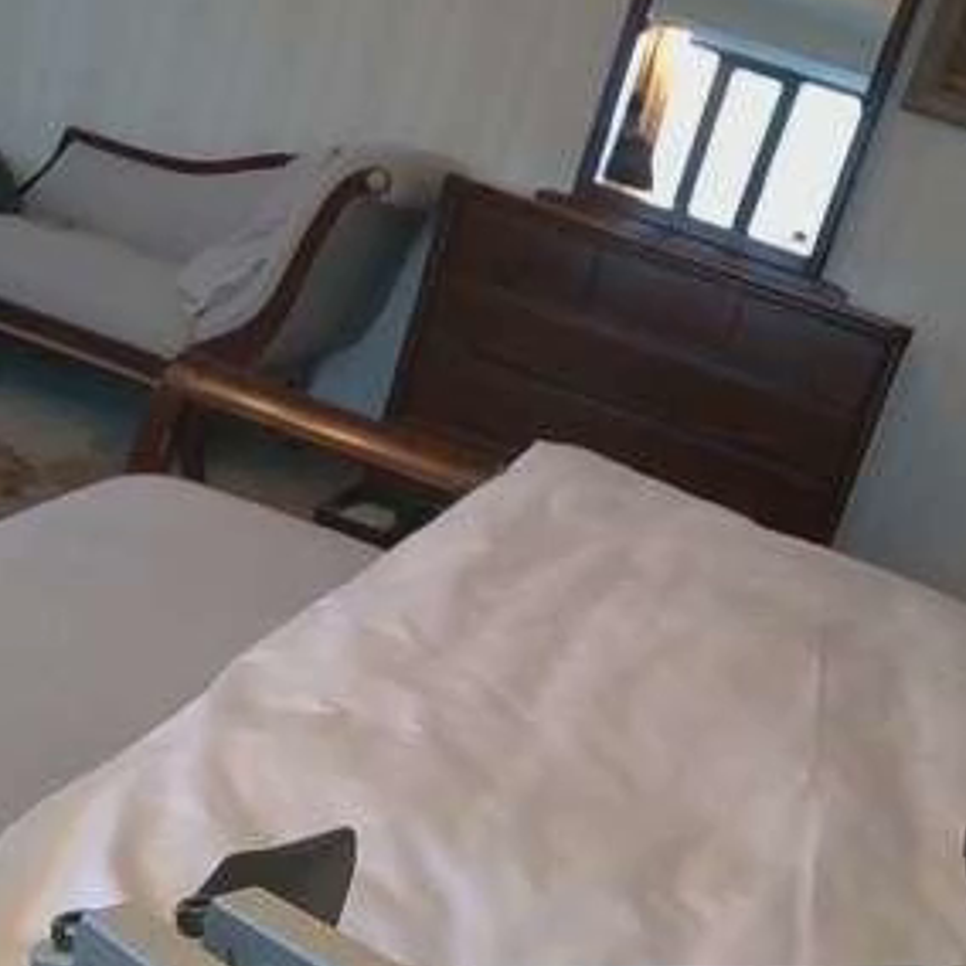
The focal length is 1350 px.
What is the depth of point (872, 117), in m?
3.426
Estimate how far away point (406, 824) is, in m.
0.749
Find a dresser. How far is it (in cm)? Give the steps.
Position in the image: (733, 379)
Opposite edges: (421, 295), (876, 424)
Span in the image = √((876 - 421)² + (424 - 295)²) = 473 px
Actual span ≈ 113.3 cm
Distance = focal length · actual span / span in the image = 1350 · 113.3 / 473 = 323.4 cm
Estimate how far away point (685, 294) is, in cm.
317.1
